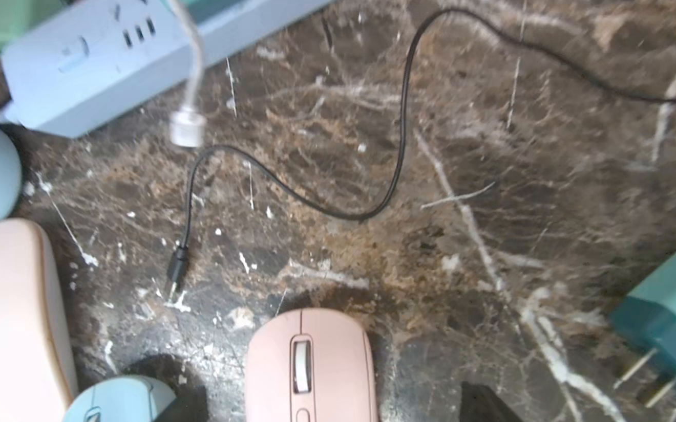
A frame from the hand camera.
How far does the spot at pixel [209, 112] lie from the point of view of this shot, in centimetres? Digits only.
18.6
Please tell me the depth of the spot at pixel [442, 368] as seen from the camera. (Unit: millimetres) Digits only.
166
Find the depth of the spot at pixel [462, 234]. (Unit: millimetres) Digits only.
167
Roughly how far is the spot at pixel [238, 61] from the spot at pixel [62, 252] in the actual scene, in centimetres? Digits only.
14.1
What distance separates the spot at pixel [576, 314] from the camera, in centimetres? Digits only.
15.9
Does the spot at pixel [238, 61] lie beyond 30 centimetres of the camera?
No.
